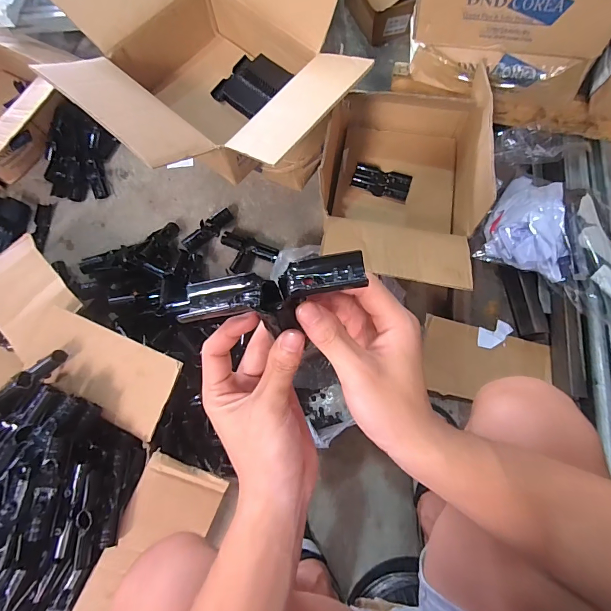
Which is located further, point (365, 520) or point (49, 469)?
point (365, 520)

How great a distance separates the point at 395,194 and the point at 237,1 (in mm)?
511

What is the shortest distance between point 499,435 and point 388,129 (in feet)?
2.458

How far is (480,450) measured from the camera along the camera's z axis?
26.3cm

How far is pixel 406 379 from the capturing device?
252 mm

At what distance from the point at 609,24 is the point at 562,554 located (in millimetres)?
719

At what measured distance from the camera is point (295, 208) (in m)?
0.849

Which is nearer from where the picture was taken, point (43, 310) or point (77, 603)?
point (77, 603)

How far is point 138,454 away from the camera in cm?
61.8

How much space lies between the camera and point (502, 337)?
29.14 inches

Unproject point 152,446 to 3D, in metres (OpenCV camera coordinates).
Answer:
(-0.246, 0.221, 0.631)

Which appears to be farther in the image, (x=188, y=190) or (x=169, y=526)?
(x=188, y=190)

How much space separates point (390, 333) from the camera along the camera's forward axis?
0.853ft

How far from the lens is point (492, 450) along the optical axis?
0.869 feet

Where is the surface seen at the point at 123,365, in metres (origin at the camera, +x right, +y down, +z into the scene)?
(-0.304, 0.094, 0.641)

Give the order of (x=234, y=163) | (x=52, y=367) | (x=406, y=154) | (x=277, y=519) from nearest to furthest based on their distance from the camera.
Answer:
(x=277, y=519) < (x=52, y=367) < (x=234, y=163) < (x=406, y=154)

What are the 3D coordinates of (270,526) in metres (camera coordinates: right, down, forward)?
(-0.023, 0.146, 0.265)

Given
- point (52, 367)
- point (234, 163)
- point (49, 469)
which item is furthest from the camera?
point (234, 163)

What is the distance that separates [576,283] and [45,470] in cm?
92.6

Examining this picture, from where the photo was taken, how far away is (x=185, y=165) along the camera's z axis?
919mm

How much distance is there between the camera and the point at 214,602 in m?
0.264

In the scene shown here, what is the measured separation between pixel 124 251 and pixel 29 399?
330 millimetres

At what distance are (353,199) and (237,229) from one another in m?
0.281
